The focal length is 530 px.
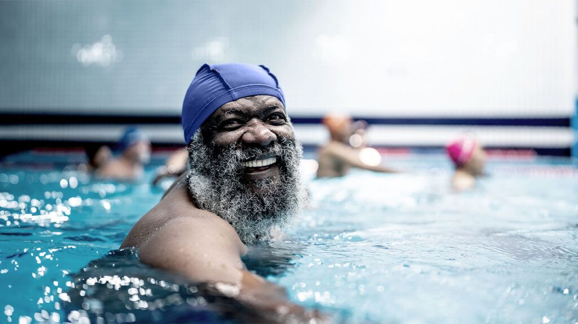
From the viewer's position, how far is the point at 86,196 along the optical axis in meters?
5.31

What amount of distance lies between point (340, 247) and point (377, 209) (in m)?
1.95

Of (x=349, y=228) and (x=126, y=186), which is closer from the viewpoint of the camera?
(x=349, y=228)

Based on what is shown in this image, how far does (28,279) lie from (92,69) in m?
10.3

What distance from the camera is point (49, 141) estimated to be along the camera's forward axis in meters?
11.3

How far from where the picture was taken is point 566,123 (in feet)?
34.2

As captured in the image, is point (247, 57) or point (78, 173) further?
point (247, 57)

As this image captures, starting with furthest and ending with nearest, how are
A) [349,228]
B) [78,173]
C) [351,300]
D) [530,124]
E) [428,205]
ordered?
[530,124] → [78,173] → [428,205] → [349,228] → [351,300]

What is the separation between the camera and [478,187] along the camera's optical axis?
6109 mm

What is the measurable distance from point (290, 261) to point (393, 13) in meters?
9.84

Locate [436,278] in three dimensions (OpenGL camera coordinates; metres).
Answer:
(0.53, -0.42, -1.93)

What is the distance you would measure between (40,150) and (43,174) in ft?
11.9

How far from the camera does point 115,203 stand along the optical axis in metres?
4.78

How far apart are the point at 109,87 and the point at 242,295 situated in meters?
10.8

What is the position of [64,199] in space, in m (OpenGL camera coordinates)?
(-2.11, -0.35, -4.99)

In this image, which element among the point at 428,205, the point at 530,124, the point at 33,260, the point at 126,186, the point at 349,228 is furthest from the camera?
the point at 530,124

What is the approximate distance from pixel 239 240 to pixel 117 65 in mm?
10212

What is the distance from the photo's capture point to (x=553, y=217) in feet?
12.7

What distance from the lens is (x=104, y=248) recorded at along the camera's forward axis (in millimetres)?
2467

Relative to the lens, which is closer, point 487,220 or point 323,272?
point 323,272

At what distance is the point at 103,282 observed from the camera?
5.79 ft

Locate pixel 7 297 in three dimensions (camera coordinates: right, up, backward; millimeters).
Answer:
(-943, -455, -1780)

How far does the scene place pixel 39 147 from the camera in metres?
11.3
